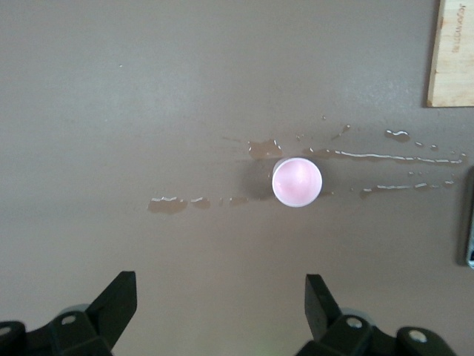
For a straight-on approach to the pink cup located at (306, 181), shift the end effector 122 mm right and 34 mm up.
In the gripper's forward direction, the gap from the tips to the pink cup located at (306, 181) measures 316 mm.
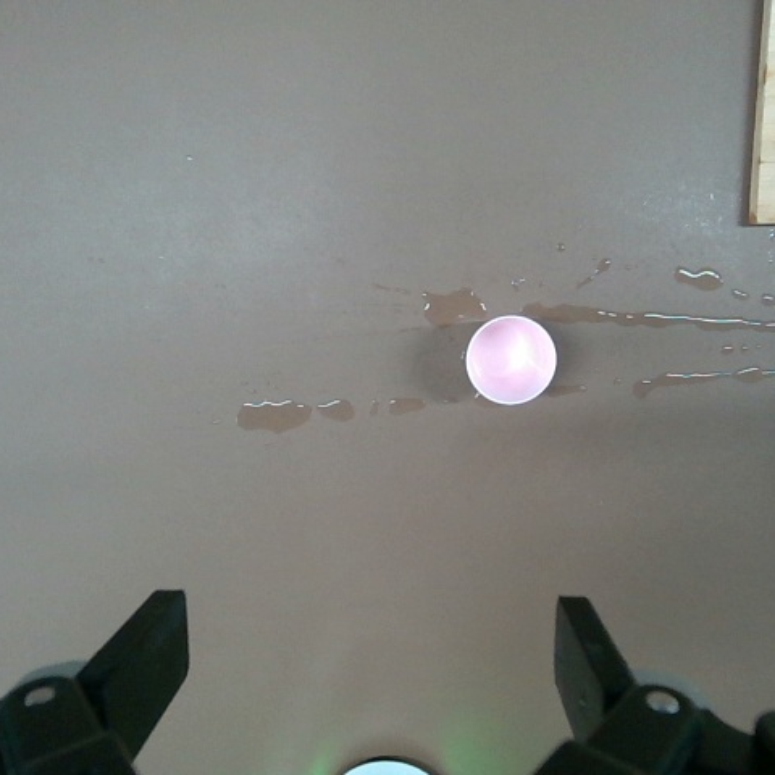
For a straight-on approach to the pink cup located at (512, 356), shift the end effector 102 mm right and 61 mm up.
In the gripper's forward direction, the gap from the tips to the pink cup located at (512, 356) measures 416 mm.
